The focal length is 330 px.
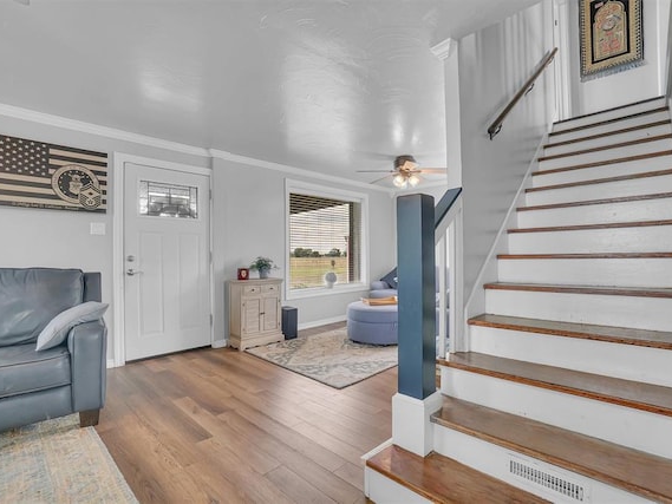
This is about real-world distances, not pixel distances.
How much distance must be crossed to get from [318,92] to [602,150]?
222 cm

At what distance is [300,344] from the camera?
4.11 meters

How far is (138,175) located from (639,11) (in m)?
5.95

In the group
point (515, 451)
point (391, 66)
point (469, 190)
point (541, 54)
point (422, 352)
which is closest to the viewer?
point (515, 451)

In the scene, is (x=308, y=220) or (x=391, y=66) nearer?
(x=391, y=66)

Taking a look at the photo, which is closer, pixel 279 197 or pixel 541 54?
pixel 541 54

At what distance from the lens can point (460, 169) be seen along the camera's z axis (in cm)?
183

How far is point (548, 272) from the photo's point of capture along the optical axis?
1.91m

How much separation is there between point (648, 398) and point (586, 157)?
6.71 feet

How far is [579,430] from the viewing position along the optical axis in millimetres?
1235

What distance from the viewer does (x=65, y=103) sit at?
9.23ft

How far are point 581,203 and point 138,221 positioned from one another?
3912 mm

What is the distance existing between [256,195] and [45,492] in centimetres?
349

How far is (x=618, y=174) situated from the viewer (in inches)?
87.1

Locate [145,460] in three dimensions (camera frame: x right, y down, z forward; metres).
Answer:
(-1.01, 1.11, 1.80)

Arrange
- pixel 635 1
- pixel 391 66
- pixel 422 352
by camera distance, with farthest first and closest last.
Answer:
pixel 635 1
pixel 391 66
pixel 422 352

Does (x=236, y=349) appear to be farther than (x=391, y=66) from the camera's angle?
Yes

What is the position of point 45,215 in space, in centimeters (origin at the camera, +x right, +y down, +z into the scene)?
(-259, -33, 304)

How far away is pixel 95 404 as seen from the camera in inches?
84.3

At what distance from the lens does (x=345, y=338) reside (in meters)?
4.35

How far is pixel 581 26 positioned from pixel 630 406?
5.11 meters

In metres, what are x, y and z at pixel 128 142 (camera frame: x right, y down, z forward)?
(-2.14, -1.13, 3.51)

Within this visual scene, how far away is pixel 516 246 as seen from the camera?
2183mm
